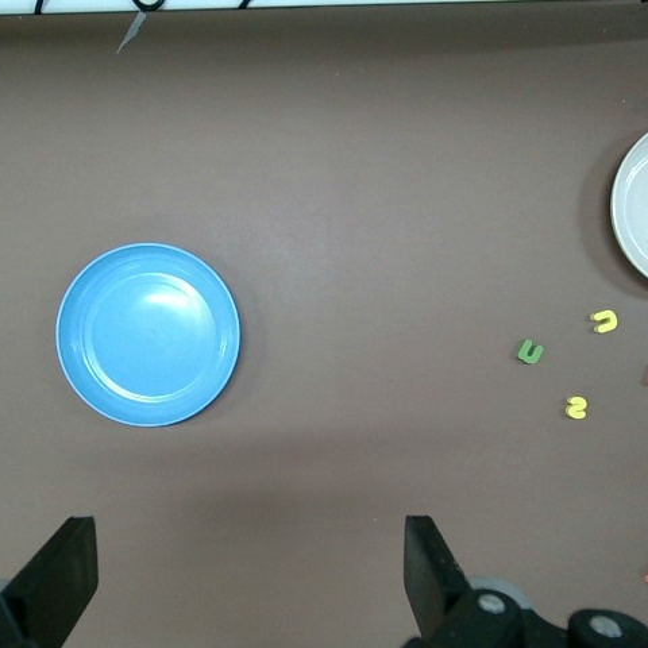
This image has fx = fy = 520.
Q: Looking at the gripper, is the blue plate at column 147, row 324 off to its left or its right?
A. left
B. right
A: A
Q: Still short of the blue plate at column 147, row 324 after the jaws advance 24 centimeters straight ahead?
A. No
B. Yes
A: B
